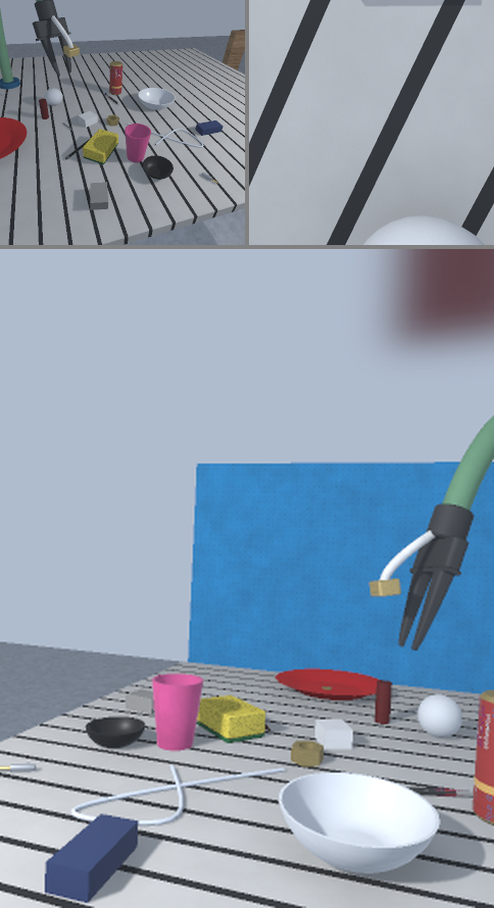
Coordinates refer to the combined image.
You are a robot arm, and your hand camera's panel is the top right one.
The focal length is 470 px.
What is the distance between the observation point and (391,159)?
22.8 centimetres

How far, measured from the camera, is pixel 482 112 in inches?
8.82

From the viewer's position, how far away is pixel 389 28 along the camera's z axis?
216 mm

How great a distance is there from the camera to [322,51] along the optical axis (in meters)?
0.218

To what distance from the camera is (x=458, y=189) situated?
0.231 m

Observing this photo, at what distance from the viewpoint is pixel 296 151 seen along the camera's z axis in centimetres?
22.7
